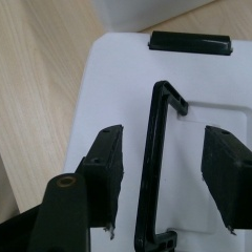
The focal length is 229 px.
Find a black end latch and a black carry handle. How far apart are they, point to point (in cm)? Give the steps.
Black end latch: pixel (190, 42), depth: about 19.0 cm
Black carry handle: pixel (155, 157), depth: about 13.4 cm
Gap across the image: about 9.4 cm
Depth gap = 19.0 - 13.4 = 5.6 cm
Distance = sqrt(gap across the image^2 + depth gap^2) = sqrt(9.4^2 + 5.6^2) = 10.9 cm
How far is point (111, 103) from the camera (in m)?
0.184
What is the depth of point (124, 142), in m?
0.175
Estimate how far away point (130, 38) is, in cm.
19.9
